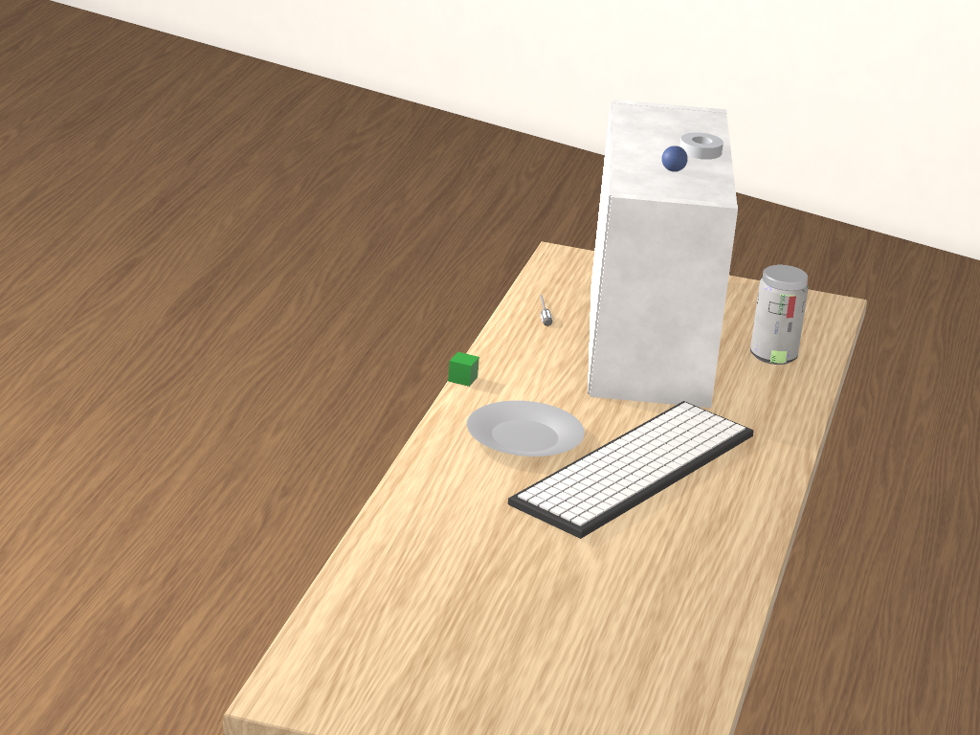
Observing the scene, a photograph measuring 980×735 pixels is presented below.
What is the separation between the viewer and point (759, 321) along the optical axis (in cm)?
371.7

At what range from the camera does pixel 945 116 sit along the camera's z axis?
583.3cm

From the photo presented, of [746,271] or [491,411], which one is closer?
[491,411]

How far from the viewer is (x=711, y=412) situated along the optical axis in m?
3.535

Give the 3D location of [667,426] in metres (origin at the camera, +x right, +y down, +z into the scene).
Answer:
(0.267, 0.088, 3.478)

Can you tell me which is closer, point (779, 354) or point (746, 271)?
point (779, 354)

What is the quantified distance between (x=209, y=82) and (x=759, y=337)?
3.281 meters

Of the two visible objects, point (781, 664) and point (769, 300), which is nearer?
point (769, 300)

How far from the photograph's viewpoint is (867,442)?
16.322 feet

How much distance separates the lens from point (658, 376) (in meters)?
3.561

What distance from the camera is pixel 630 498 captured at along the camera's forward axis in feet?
10.758

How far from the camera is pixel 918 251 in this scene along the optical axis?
5.947 m

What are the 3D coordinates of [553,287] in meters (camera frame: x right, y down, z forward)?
(0.108, -0.136, 3.939)

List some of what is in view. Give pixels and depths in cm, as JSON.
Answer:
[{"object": "block", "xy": [463, 368], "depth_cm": 357.4}, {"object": "plate", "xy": [525, 428], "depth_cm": 346.5}]

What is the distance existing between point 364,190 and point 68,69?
46.06 inches

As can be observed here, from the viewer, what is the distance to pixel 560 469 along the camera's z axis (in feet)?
10.954

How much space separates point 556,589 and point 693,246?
651 mm

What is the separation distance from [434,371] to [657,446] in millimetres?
1744
